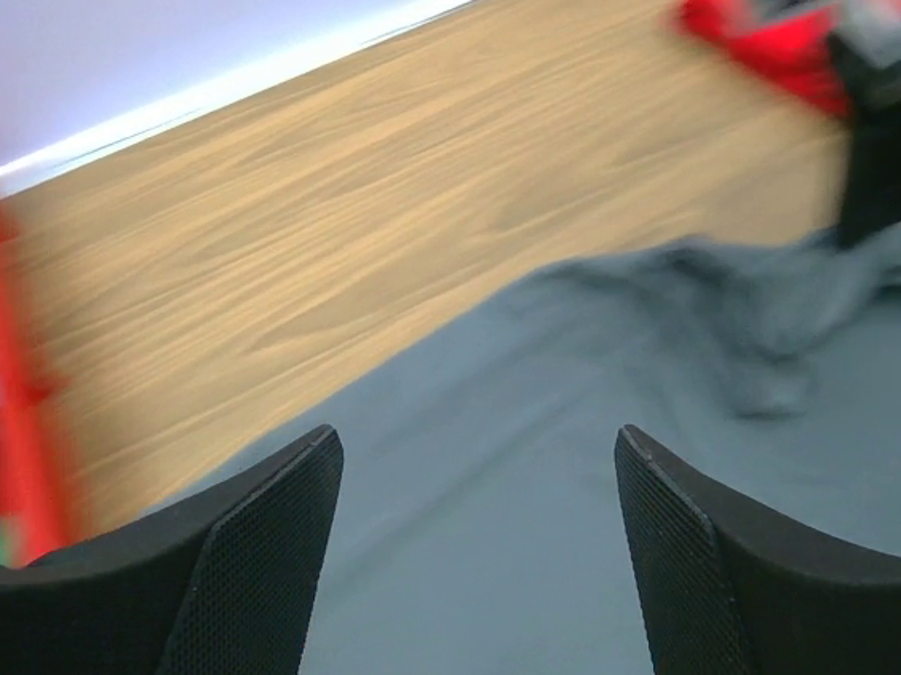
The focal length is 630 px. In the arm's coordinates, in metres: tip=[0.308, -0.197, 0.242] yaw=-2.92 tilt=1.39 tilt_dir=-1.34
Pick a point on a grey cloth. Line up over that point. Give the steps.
Grey cloth: pixel (476, 605)
Where the gripper would land: (495, 597)
Offset right in the image ≈ -0.010 m
Offset up in the image ≈ -0.005 m
Image right, in the arm's axes = (cos(yaw), sin(yaw)) = (cos(-2.92), sin(-2.92)) = (-0.976, -0.220)
Image up, in the arm's axes = (-sin(yaw), cos(yaw)) = (0.220, -0.976)
Move = offset right × image right + offset up × image up = -0.010 × (-0.976, -0.220) + (-0.005) × (0.220, -0.976) = (0.009, 0.007) m
Goal = tip + move = (0.308, -0.197) + (0.009, 0.007) = (0.317, -0.190) m
Distance to move = √(0.009² + 0.007²) = 0.011 m
Lined up to begin with (within 0.02 m)? 0.011 < 0.02, so yes
